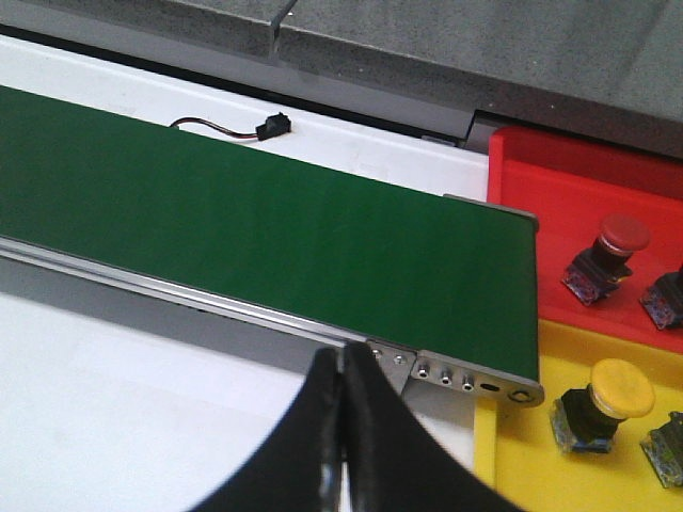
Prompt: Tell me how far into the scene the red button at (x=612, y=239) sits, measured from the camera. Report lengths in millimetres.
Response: Maybe 408 millimetres.

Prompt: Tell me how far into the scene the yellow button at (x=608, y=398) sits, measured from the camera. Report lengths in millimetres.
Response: Maybe 317 millimetres.

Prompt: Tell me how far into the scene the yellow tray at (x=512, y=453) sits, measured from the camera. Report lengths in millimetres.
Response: Maybe 362 millimetres.

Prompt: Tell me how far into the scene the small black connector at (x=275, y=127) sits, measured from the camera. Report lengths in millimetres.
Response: Maybe 561 millimetres.

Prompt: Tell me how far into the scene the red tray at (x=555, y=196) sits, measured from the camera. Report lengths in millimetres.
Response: Maybe 552 millimetres.

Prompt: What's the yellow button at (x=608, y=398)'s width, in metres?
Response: My estimate is 0.038 metres.

